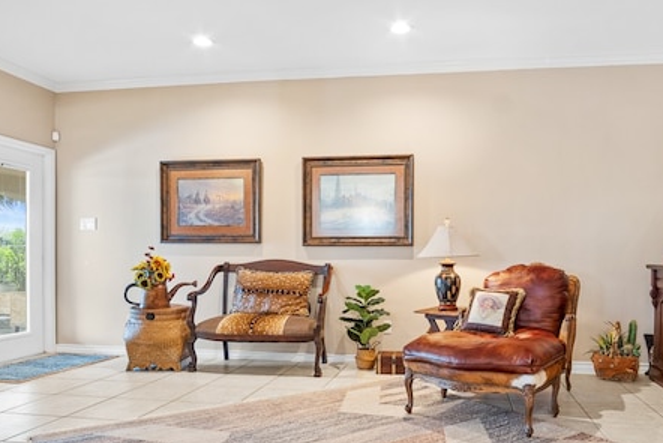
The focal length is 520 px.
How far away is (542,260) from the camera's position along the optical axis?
4317mm

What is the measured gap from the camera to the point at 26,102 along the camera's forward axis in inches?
204

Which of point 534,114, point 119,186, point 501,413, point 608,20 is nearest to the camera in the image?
point 501,413

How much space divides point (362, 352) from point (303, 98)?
2373 mm

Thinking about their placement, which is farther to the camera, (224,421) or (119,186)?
(119,186)

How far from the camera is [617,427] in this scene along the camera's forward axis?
276 centimetres

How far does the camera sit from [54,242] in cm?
536

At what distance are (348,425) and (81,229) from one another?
12.1 ft

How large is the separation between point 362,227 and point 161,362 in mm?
2071

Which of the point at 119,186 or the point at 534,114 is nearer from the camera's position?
the point at 534,114

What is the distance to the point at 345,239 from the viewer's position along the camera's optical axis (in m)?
4.69

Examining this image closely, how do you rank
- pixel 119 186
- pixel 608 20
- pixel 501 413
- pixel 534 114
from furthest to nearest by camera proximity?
pixel 119 186, pixel 534 114, pixel 608 20, pixel 501 413

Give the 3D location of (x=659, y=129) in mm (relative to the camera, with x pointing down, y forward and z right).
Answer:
(-768, 4152, 2751)

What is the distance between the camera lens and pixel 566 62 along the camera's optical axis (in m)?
4.33

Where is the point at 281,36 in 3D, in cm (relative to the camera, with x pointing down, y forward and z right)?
(-144, 415, -38)

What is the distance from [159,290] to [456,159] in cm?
283

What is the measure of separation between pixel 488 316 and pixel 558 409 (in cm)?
71

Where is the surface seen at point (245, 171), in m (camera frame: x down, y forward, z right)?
(-0.46, 4.94, -0.79)

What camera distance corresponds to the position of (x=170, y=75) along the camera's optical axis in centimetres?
514

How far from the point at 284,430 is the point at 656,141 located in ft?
12.2

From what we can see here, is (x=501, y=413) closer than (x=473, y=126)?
Yes

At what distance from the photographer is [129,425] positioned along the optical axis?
303 cm

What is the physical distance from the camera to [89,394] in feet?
12.2
